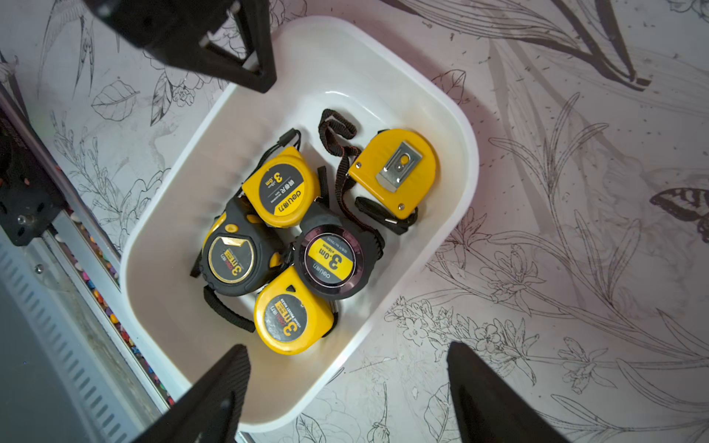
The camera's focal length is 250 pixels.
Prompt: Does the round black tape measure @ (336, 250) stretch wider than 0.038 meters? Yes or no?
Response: yes

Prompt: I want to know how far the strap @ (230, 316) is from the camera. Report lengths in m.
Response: around 0.226 meters

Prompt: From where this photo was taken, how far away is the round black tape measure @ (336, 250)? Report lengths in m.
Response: around 0.186 meters

